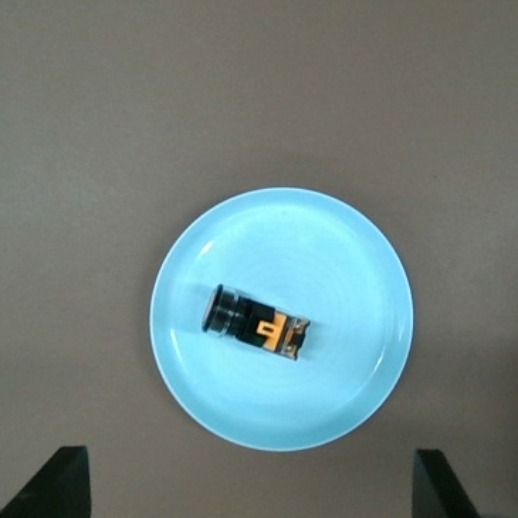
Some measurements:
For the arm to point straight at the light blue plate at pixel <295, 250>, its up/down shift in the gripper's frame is 56 millimetres up.
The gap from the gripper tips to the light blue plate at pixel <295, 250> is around 250 millimetres.
